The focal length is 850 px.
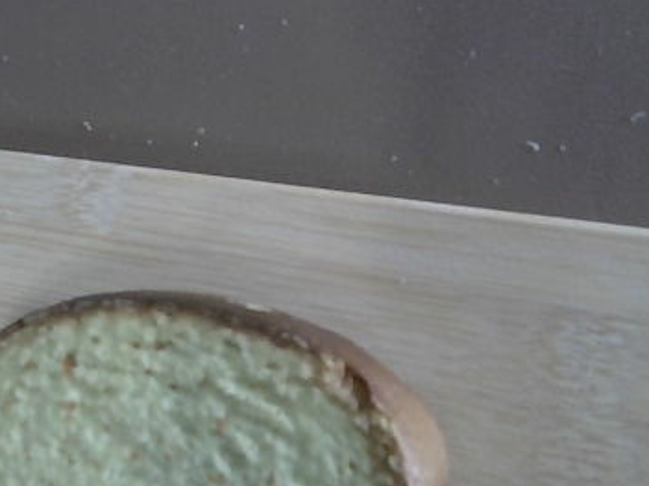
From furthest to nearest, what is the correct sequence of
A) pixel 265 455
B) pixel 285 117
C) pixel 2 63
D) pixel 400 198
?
pixel 2 63 → pixel 285 117 → pixel 400 198 → pixel 265 455

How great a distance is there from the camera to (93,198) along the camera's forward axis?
0.198m

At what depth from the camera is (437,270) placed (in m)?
0.176

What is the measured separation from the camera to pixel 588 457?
165 millimetres

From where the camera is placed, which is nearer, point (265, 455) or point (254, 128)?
point (265, 455)

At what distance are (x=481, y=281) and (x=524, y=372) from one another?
20 millimetres

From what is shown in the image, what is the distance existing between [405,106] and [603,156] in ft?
0.145

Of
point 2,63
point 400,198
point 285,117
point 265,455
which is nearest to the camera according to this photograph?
point 265,455

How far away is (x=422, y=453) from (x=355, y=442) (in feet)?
0.043

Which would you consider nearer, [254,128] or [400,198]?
[400,198]

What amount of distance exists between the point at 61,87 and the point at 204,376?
10.1 cm

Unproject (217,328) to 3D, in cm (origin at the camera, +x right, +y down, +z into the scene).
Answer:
(-2.0, 1.6, 16.0)

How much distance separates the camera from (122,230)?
19.5 centimetres

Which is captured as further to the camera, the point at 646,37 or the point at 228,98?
the point at 228,98

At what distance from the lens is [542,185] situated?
187 millimetres

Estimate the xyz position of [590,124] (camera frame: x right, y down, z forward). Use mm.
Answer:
(57, -25, 185)

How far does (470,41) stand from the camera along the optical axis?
19.4 centimetres

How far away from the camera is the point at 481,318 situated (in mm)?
173

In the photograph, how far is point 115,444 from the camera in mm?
162

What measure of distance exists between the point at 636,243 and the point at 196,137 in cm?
10.4

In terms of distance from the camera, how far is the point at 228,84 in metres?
0.209

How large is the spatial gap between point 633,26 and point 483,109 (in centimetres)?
3.5

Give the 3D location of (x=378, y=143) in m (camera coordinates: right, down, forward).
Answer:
(0.012, -0.023, 0.197)
